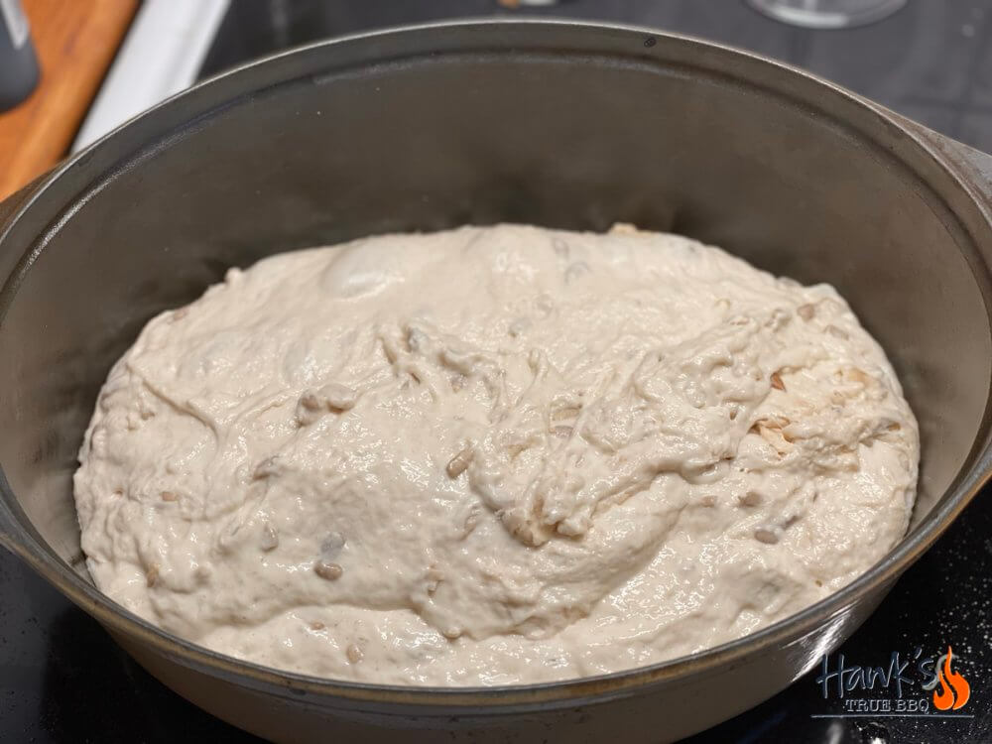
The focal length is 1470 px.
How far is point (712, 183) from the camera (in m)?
0.555
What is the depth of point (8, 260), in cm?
46.9
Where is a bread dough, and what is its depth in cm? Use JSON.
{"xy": [492, 457], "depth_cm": 46.3}
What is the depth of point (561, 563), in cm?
44.6
